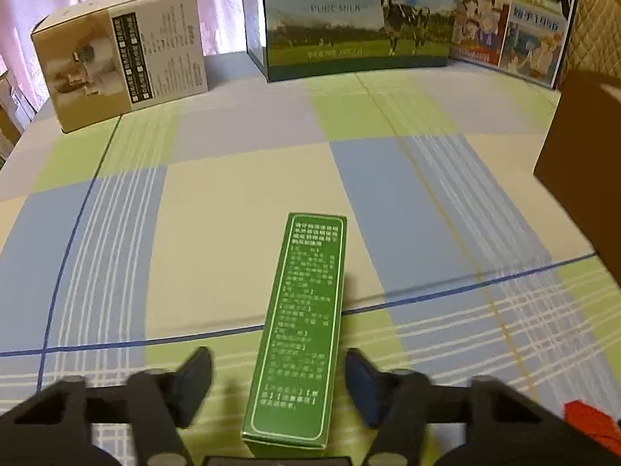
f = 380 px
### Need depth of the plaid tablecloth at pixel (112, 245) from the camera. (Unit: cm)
25.0 cm

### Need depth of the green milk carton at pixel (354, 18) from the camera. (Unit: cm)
36.5 cm

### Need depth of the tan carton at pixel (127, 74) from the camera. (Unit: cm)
34.1 cm

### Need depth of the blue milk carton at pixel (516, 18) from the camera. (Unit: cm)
37.8 cm

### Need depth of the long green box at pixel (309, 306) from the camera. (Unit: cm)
15.2 cm

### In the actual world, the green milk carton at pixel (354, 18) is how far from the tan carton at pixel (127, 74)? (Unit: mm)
262 mm

